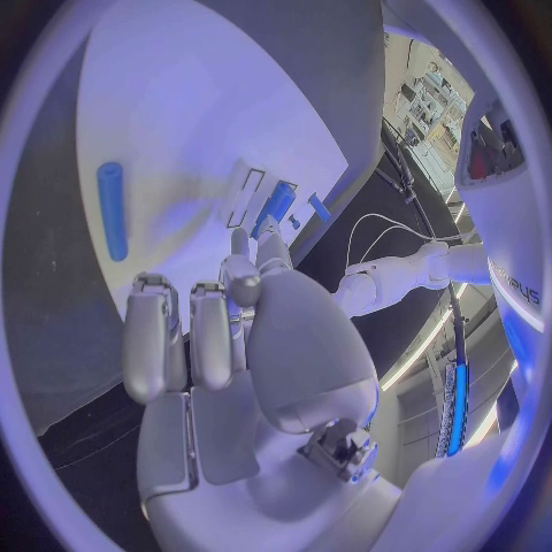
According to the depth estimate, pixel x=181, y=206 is 0.103 m from the camera.
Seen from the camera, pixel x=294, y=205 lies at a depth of 0.243 m.
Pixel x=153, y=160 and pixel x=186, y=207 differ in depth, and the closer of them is pixel x=153, y=160.
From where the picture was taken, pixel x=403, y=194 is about 0.520 m away.
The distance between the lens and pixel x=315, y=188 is 0.254 m.
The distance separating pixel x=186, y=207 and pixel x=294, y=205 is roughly 0.179 m.
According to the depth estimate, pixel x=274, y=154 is 0.134 m from the camera.
